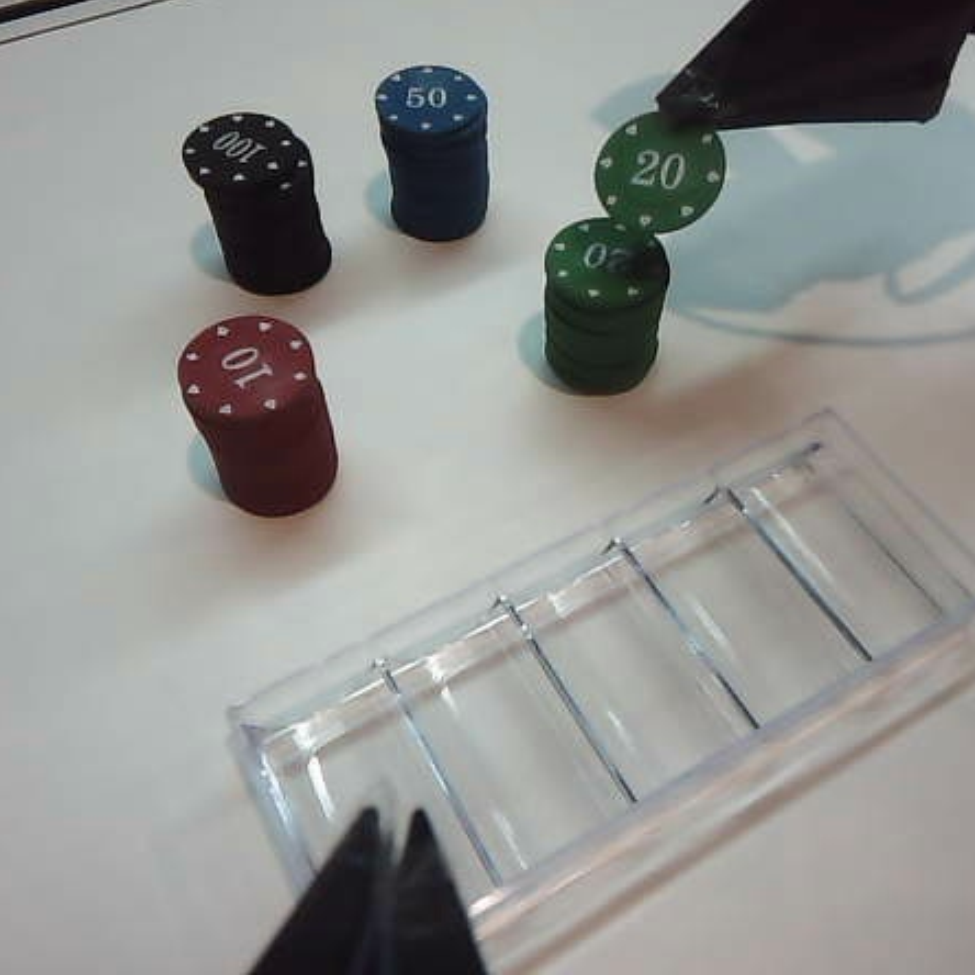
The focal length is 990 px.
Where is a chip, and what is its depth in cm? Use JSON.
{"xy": [662, 176], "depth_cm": 30.1}
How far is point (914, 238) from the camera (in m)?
0.399
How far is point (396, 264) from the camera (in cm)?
38.6
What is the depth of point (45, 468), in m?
0.328
